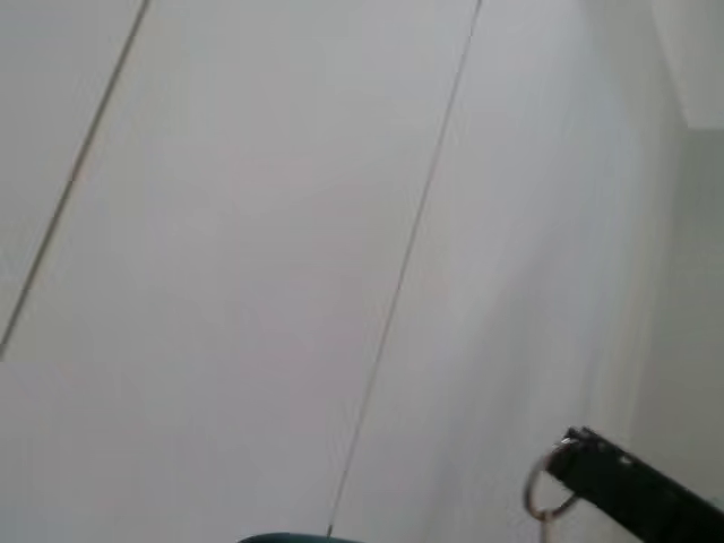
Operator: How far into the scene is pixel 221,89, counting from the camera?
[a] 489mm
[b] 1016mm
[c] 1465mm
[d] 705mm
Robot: [a]
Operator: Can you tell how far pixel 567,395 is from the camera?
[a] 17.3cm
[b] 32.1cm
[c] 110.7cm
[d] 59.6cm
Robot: [c]
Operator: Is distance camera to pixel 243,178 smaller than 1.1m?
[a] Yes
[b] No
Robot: [a]
